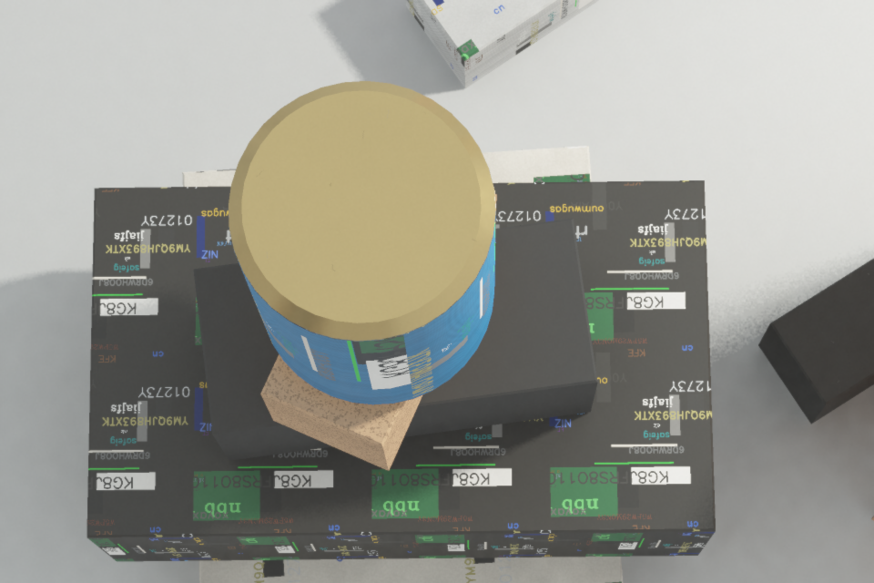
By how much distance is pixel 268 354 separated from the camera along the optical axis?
856 millimetres

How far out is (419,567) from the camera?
0.978 metres

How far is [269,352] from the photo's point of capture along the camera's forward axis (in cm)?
85.7

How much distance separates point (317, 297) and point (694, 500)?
0.254 metres

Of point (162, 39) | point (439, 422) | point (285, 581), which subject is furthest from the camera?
point (162, 39)

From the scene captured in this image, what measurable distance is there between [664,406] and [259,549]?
0.161m

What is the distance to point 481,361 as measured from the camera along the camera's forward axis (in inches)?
33.65

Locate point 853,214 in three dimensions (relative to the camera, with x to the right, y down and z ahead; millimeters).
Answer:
(169, -31, 1032)

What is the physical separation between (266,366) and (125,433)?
3.25 inches

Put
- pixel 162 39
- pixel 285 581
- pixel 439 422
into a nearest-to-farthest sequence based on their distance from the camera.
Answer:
1. pixel 439 422
2. pixel 285 581
3. pixel 162 39

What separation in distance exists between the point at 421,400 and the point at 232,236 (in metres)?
0.167

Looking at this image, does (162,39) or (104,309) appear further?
(162,39)

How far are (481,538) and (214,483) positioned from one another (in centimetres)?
9.8

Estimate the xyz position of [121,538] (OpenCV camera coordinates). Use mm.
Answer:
(-113, 88, 909)

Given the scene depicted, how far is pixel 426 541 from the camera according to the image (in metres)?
0.925

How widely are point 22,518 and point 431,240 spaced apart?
369mm

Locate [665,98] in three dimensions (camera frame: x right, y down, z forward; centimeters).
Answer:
(9.4, -7.9, 104.4)

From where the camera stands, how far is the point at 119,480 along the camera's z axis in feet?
2.981

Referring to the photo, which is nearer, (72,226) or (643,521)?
(643,521)

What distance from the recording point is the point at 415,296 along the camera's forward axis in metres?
0.694

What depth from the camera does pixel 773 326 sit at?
97.8 centimetres

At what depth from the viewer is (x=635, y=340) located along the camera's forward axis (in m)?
0.916
